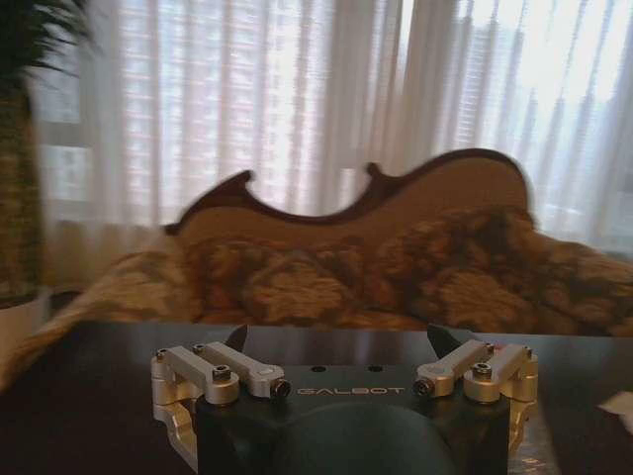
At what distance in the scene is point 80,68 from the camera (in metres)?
2.04

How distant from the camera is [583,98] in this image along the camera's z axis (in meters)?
2.42

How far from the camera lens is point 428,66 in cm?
228.0

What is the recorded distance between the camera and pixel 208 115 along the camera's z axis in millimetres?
2163

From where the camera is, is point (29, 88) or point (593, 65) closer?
point (29, 88)

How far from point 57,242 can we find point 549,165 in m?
3.07

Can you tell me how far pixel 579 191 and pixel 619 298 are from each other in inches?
64.58

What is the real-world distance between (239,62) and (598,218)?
256.2 cm

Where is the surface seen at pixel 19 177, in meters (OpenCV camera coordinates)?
(-1.115, -0.240, 1.445)

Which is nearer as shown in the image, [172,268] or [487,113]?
[172,268]

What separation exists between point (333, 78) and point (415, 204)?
947mm

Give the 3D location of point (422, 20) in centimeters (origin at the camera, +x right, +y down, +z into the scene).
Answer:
(60.2, -126.5, 220.9)

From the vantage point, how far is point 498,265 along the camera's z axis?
1.58 metres

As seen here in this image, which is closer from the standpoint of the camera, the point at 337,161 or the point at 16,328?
the point at 16,328

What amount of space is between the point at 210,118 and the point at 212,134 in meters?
0.09

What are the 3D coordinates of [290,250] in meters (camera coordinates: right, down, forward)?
(-0.109, 0.036, 1.560)

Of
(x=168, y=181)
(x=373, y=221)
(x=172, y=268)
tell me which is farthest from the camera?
(x=168, y=181)

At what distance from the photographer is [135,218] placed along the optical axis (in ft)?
7.42

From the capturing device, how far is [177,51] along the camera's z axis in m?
2.06

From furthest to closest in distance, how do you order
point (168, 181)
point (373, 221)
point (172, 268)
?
1. point (168, 181)
2. point (373, 221)
3. point (172, 268)

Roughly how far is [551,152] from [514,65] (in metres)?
0.60

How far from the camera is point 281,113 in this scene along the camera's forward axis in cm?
220.9

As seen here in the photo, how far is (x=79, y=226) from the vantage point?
2.25m
